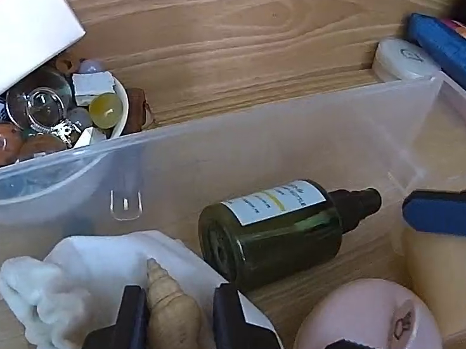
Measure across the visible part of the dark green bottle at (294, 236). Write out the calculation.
True span ≈ 3.8 cm
Edge pixels: (280, 185), (303, 270)
Apparent span = √((303 - 280)² + (270 - 185)²) = 88 px
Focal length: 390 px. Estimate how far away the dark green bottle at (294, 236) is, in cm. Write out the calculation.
Distance = focal length · true span / apparent span = 390 · 3.8 / 88 = 16.8 cm
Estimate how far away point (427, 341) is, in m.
0.122
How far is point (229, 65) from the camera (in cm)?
27.3
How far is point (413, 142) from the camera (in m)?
0.214
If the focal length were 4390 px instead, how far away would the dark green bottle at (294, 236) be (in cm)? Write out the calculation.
Distance = focal length · true span / apparent span = 4390 · 3.8 / 88 = 189.6 cm
